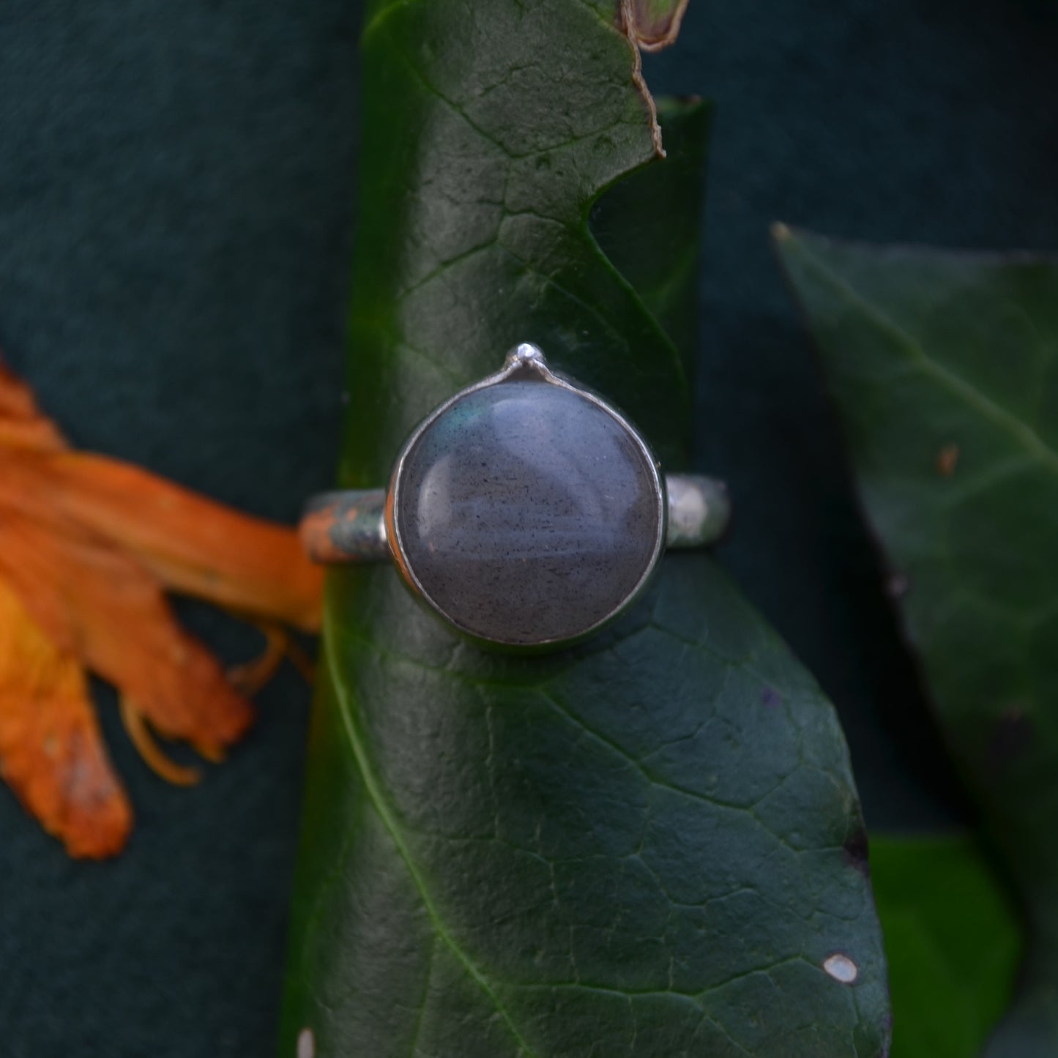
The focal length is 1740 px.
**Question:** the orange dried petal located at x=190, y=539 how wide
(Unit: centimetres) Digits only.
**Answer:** 0.5

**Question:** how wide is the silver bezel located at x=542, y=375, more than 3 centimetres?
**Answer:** No

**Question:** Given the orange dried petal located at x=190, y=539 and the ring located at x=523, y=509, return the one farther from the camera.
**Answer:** orange dried petal

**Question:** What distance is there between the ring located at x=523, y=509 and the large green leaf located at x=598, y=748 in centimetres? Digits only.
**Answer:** 1.4

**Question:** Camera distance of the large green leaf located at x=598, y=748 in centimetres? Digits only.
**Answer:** 8.4

